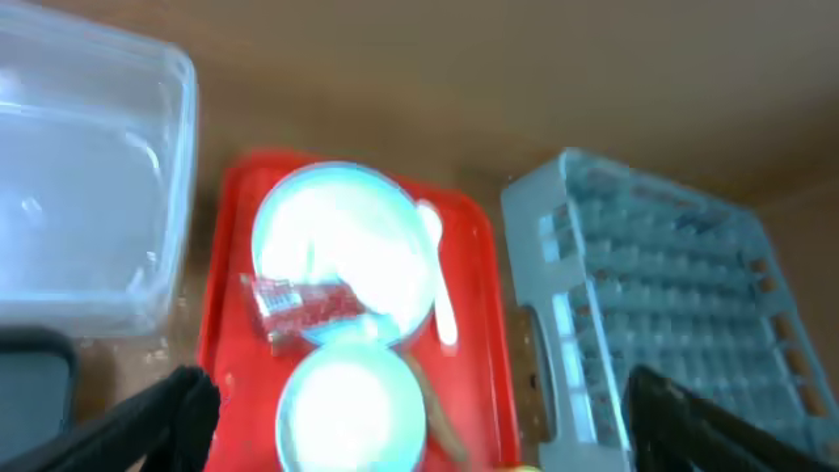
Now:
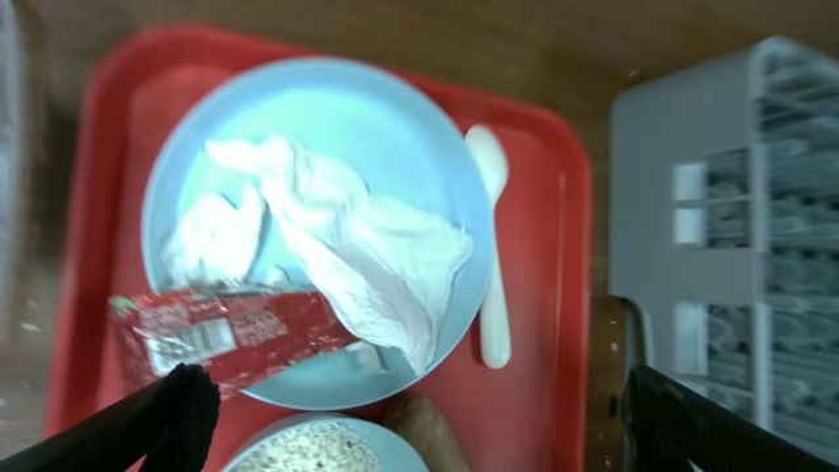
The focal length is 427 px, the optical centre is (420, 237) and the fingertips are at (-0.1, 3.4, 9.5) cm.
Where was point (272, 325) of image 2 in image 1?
[321, 297]
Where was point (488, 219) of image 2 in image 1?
[434, 252]
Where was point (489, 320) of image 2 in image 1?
[441, 315]
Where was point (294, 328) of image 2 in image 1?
[333, 300]
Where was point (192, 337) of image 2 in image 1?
[280, 298]
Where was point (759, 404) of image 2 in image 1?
[601, 348]
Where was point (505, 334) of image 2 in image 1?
[453, 324]
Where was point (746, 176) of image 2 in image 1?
[568, 217]
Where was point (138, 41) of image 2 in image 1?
[244, 156]
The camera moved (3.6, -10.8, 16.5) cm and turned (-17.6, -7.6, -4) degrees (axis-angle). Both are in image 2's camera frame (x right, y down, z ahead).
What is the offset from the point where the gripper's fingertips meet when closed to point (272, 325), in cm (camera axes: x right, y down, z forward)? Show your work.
Match in image 1: (321, 297)
Lens distortion: small
With the camera's turn undone = (321, 297) rotated by (17.6, 7.6, 4) degrees = (380, 160)
Parallax in y = 160 - 325 = -165 px
Pixels from centre = 160 - 237 = -77 px
Depth = (focal length × move down - pixels from centre × move ahead) / parallax = (427 × (-10.8) - (-77) × 16.5) / (-165) = (-4611.6 - (-1270.5)) / (-165) = -3341.1 / (-165) = 20.2 cm
Right of the camera = (x - centre x) × depth / focal length = (272 - 420) × 20.2 / 427 = -7.0 cm
Down from the camera = (y - centre y) × depth / focal length = (325 - 237) × 20.2 / 427 = 4.2 cm
Offset = (right, down, depth) - fingertips = (-7.0, 4.2, 20.2) - (-0.1, 3.4, 9.5) = (-6.9, 0.8, 10.7) cm
Between the fingers? no
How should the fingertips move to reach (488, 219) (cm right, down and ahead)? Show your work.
Match in image 1: (434, 252)
Lens distortion: small
With the camera's turn undone = (434, 252) rotated by (17.6, 7.6, 4) degrees = (497, 120)
Parallax in y = 120 - 219 = -99 px
Pixels from centre = 120 - 237 = -117 px
Depth = (focal length × move down - pixels from centre × move ahead) / parallax = (427 × (-10.8) - (-117) × 16.5) / (-99) = (-4611.6 - (-1930.5)) / (-99) = -2681.1 / (-99) = 27.1 cm
Right of the camera = (x - centre x) × depth / focal length = (488 - 420) × 27.1 / 427 = 4.3 cm
Down from the camera = (y - centre y) × depth / focal length = (219 - 237) × 27.1 / 427 = -1.1 cm
Offset = (right, down, depth) - fingertips = (4.3, -1.1, 27.1) - (-0.1, 3.4, 9.5) = (4.4, -4.5, 17.6) cm
Between the fingers? no
